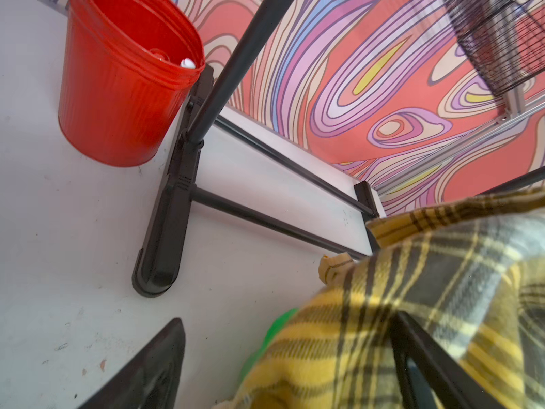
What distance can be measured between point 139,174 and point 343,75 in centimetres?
46.6

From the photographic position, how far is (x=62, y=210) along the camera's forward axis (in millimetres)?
232

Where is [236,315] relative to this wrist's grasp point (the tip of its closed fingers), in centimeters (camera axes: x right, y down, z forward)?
(-4.9, 8.6, 20.6)

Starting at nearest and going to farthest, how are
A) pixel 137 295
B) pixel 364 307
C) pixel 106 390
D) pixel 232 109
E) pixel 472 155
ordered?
pixel 106 390, pixel 364 307, pixel 137 295, pixel 232 109, pixel 472 155

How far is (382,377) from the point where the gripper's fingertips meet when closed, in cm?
4.5

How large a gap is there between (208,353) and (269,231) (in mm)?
196

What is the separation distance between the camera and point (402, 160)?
805 mm

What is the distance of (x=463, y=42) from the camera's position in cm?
43.1

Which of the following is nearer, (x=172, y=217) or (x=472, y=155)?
(x=172, y=217)

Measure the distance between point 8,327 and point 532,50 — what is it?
3.034 ft

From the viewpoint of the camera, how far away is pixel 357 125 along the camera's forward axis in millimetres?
642

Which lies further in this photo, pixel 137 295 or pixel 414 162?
pixel 414 162

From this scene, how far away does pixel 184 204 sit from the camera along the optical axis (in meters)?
0.28

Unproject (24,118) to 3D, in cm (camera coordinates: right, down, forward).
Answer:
(-25.8, -8.4, 24.5)

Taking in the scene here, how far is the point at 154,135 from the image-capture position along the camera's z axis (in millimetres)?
267

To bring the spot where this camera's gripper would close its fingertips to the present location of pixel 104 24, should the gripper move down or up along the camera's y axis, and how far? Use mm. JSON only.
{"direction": "up", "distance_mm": 175}

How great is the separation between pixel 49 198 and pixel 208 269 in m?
0.18

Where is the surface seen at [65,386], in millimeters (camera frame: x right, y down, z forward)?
(-162, 134, 186)

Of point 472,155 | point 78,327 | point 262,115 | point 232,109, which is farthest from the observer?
point 472,155

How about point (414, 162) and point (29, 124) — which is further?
point (414, 162)

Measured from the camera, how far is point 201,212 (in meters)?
0.34

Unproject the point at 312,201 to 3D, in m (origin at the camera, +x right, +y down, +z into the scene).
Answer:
(0.099, -0.008, 0.549)

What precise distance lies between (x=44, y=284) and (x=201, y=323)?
0.15m

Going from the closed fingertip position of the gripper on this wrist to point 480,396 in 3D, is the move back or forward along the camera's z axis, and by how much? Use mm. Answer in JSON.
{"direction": "back", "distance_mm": 38}

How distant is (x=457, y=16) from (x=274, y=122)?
0.42 metres

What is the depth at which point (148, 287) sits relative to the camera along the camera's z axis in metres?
0.23

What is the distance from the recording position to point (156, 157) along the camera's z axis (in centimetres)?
32.4
